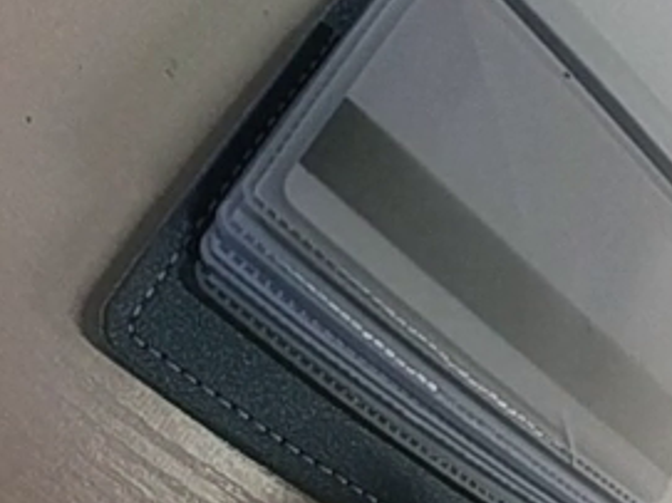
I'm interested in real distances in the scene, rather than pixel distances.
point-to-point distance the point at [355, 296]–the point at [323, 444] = 2.3 centimeters.
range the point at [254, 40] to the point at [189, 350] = 4.8 centimeters.
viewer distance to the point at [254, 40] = 12.6 centimeters.
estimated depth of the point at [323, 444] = 12.0 centimeters.
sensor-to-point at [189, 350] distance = 11.3 centimeters.
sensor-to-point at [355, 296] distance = 11.5 centimeters.
